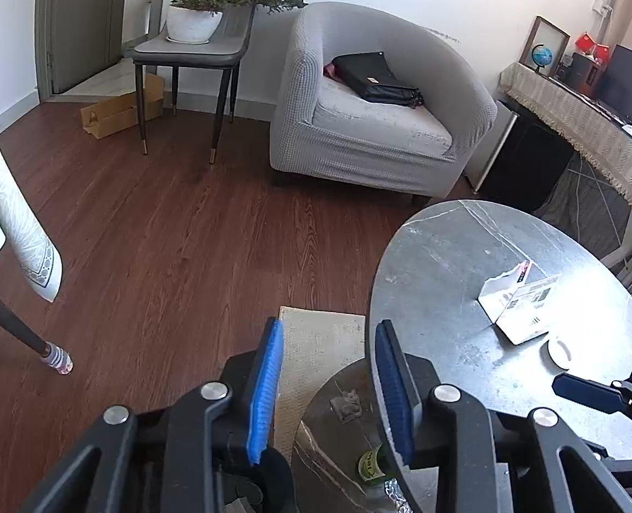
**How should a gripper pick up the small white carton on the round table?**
Gently by its sides, without crushing it

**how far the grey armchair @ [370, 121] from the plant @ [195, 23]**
73.1 cm

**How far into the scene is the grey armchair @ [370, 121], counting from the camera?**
95.9 cm

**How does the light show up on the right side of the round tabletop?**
As a bright, glossy reflection

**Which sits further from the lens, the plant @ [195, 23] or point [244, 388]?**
the plant @ [195, 23]

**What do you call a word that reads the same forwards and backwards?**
It is called a palindrome.

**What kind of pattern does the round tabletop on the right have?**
It has a grey marble-like pattern with thin pale veins.

